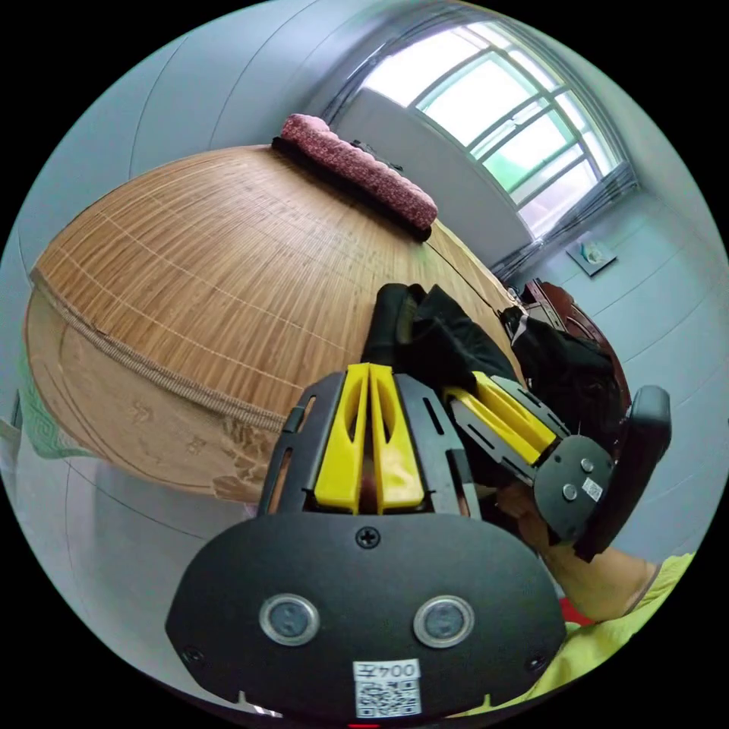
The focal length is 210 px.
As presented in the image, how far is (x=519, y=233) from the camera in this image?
1.981 m

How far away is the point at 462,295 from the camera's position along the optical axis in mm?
727

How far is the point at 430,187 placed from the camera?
177.3cm

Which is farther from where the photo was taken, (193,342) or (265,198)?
(265,198)

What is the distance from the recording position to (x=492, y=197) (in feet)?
5.638

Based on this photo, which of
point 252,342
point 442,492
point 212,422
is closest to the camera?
point 442,492

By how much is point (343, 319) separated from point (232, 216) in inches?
10.23

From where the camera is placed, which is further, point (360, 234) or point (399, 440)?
point (360, 234)

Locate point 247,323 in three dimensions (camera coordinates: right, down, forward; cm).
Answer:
(-13.2, -5.3, 21.1)

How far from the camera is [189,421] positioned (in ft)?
0.499

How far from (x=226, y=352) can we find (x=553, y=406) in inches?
46.04

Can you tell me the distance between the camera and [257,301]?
23.1 cm

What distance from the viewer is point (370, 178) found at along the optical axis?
0.532 meters

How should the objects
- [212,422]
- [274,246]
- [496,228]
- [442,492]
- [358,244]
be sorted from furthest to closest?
[496,228]
[358,244]
[274,246]
[212,422]
[442,492]

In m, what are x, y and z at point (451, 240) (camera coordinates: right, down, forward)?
(0.590, -0.915, 1.265)

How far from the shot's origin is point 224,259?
22.0 centimetres

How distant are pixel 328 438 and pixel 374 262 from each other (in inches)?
18.05

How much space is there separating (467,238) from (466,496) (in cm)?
297.6

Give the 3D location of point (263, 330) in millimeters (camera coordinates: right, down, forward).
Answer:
(-115, -45, 220)

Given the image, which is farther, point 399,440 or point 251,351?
point 251,351

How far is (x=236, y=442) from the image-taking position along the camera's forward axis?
172mm

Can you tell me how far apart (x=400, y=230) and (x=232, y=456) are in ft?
2.682

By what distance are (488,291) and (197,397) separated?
1425 millimetres
